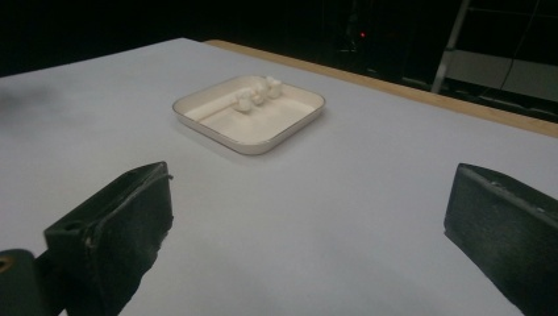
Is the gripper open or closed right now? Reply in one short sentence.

The gripper is open, with its two fingers wide apart.

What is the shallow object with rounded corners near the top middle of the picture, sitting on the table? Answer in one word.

Tray

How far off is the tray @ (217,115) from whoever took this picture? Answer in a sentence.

The photo places the tray @ (217,115) at a depth of 36.3 centimeters.

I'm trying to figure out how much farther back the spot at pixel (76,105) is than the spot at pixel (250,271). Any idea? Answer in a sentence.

The spot at pixel (76,105) sits deeper in the scene than the spot at pixel (250,271), by 19.7 centimeters.

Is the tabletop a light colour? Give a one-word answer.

Yes

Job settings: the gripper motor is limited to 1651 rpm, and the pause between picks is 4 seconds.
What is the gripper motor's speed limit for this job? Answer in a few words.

1651 rpm

